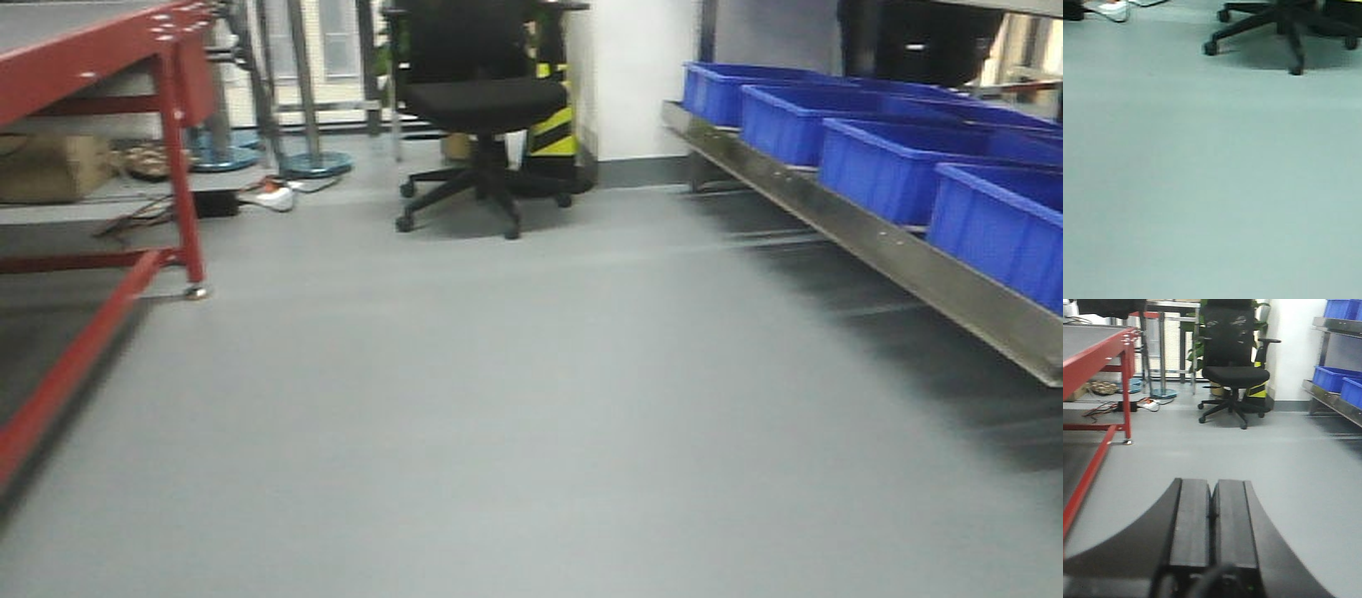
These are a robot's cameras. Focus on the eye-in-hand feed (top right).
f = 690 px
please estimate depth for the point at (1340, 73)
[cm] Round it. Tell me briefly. The z-distance from the camera to the point at (1340, 73) is 265 centimeters.
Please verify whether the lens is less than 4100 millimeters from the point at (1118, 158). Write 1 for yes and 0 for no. 1
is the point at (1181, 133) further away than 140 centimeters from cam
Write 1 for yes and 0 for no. 1
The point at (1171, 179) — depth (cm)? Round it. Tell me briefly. The distance from the camera to the point at (1171, 179) is 202 centimeters.
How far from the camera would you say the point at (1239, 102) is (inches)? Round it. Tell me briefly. The point at (1239, 102) appears at a camera distance of 96 inches.
